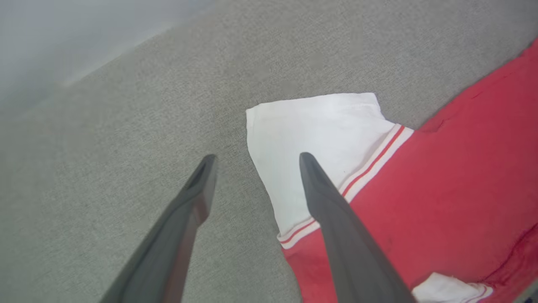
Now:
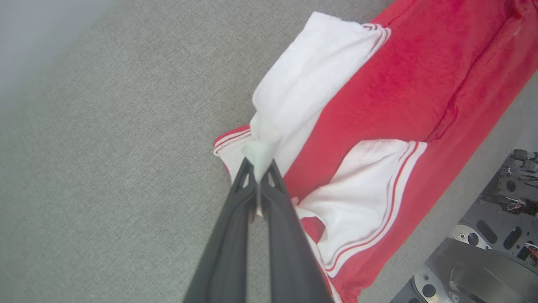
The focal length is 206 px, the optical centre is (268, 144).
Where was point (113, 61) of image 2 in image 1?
[179, 111]
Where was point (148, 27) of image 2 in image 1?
[226, 80]
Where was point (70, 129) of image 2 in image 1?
[116, 183]
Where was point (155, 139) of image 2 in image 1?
[218, 221]
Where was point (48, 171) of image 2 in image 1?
[83, 226]
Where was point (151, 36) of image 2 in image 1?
[228, 93]
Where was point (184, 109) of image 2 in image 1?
[255, 193]
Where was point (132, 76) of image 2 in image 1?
[200, 138]
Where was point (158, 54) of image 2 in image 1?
[235, 118]
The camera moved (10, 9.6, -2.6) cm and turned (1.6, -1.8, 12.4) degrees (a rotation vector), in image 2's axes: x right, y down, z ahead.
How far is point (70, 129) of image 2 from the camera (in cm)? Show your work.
In image 1: (116, 183)
Lens distortion: too large to triangulate
Depth by eye ~ 23.6 cm
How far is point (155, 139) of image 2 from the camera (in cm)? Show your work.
In image 1: (218, 221)
Lens distortion: small
Without the rotation = (218, 221) rotated by (-1.6, 1.8, -12.4) degrees = (243, 235)
Parallax in y = 235 - 139 = 96 px
Pixels from centre = 235 - 144 = 91 px
Depth = (focal length * move down - pixels from centre * move ahead) / parallax = (206 * 9.6 - 91 * (-2.6)) / 96 = (1977.6 - (-236.6)) / 96 = 2214.2 / 96 = 23.1 cm
